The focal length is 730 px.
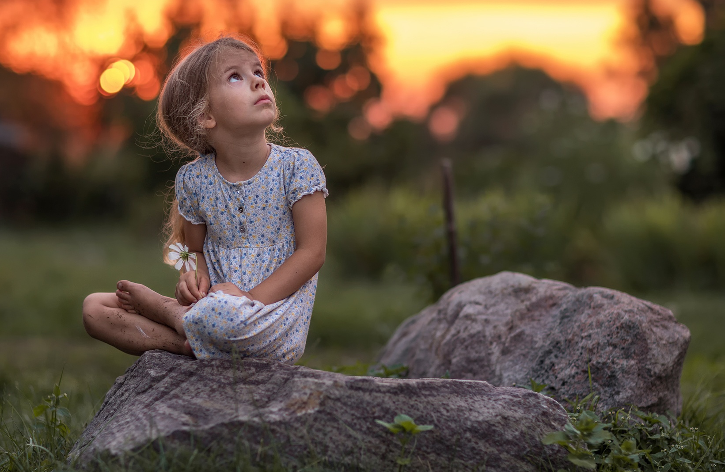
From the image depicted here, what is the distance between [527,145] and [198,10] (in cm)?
1317

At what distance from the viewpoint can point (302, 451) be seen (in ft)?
7.80

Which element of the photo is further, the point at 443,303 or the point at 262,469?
the point at 443,303

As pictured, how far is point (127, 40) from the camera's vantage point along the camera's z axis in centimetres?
1481

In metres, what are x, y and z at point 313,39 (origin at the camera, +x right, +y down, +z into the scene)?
(-1.01, -4.07, 15.08)

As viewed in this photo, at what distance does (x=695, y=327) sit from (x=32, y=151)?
13891 millimetres

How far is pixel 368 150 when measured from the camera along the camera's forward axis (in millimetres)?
14213

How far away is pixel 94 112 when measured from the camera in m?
18.1

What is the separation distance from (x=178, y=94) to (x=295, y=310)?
0.97 metres

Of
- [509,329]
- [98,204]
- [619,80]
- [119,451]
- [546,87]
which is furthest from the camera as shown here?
[546,87]

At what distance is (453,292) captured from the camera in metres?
3.84

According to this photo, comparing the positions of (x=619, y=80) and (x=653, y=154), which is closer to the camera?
(x=653, y=154)

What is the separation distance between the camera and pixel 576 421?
2.63 m

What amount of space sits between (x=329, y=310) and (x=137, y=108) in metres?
10.1

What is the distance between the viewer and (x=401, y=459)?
7.73 ft

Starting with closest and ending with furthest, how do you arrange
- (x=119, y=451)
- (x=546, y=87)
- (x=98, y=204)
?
(x=119, y=451) < (x=98, y=204) < (x=546, y=87)

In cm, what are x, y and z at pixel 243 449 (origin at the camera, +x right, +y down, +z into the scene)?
(-38, 68, 231)

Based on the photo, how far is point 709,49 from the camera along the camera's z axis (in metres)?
12.8

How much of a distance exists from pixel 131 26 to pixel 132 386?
44.3 ft

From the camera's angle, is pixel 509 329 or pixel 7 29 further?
pixel 7 29

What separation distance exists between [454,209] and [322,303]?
323 cm

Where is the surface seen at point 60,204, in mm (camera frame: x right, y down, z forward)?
(-6495, -679, 15473)

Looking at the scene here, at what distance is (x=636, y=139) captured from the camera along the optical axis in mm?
13987
